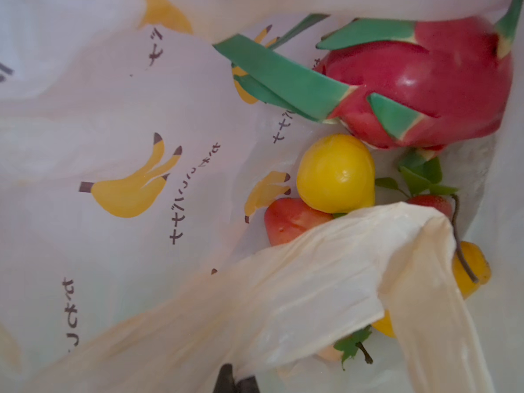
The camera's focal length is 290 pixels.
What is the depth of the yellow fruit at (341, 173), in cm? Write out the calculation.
Actual span ≈ 5.6 cm
Opposite edges: (297, 173), (374, 173)
Span in the image = 374 - 297 = 77 px
Depth = focal length × actual span / span in the image = 290 × 5.6 / 77 = 21.1 cm
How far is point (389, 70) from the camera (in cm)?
16.9
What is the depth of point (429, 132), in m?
0.185
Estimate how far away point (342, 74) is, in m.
0.185
